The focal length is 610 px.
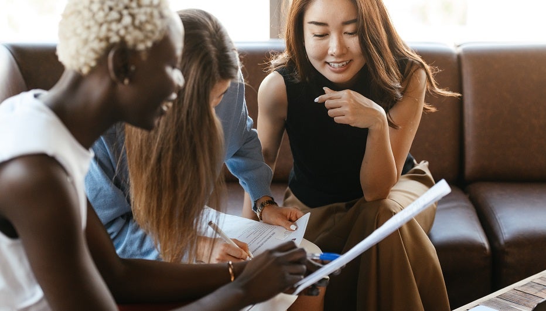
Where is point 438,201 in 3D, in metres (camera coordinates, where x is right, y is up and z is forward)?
(0.64, -0.18, 2.36)

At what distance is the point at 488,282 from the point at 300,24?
1053 mm

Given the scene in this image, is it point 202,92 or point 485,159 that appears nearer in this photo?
point 202,92

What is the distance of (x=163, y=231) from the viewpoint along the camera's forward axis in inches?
51.1

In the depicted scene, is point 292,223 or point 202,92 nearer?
point 202,92

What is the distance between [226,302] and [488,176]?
1819mm

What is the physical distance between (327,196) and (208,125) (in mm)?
866

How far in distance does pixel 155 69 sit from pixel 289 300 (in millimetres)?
634

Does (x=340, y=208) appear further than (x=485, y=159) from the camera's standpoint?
No

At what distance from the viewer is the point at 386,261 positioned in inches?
67.0

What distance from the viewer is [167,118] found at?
4.05ft

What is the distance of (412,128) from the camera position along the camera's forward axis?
1.98 metres

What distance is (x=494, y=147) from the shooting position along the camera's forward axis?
2.50 m

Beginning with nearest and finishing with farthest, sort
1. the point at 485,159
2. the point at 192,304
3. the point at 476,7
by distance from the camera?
the point at 192,304 < the point at 485,159 < the point at 476,7

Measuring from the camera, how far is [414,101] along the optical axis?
197cm

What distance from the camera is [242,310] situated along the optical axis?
4.03 feet

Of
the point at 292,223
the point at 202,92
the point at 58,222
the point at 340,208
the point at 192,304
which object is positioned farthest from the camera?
the point at 340,208

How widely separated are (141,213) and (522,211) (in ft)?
4.77

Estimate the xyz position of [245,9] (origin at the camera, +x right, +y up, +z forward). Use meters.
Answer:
(-0.13, 0.70, 2.96)

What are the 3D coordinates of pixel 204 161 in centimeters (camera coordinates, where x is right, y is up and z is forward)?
(-14, -1, 125)

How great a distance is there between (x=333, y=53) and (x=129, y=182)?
80 cm

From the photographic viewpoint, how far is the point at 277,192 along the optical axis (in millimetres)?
2422

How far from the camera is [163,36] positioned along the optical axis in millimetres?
892
